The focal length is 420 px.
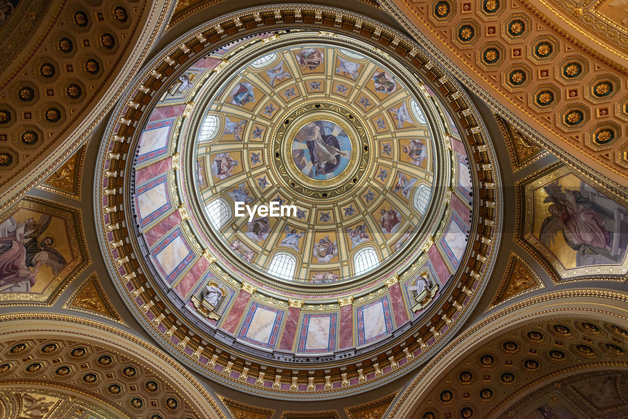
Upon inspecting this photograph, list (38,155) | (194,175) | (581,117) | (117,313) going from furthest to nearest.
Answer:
(194,175) > (117,313) > (38,155) > (581,117)

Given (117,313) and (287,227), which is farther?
(287,227)

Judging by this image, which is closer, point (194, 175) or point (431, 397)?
point (431, 397)

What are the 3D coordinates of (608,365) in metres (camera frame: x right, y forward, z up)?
(10.03, 14.41, -5.32)

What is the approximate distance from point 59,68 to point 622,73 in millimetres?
15546

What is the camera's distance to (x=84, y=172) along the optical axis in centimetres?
1555

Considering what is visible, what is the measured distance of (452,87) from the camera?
47.1ft

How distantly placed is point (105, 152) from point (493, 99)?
13405 millimetres

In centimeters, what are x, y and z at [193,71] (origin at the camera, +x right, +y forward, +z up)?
(-533, 1867, 609)

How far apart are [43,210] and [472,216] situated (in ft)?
53.1

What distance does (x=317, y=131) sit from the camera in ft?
101

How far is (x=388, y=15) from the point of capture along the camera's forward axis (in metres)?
12.7

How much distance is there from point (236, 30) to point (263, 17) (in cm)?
104

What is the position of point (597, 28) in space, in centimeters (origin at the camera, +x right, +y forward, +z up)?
(684, 1022, 437)

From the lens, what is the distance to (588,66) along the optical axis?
1073 cm

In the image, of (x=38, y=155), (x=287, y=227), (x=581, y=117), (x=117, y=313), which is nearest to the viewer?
(x=581, y=117)

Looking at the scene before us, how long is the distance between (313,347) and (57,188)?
13450 mm

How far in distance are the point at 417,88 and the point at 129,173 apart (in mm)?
14451

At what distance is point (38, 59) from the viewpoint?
12.6m

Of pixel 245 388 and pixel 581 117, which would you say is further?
pixel 245 388

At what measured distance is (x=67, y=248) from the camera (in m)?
15.8

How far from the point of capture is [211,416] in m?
17.1

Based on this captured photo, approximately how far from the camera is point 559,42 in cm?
1073
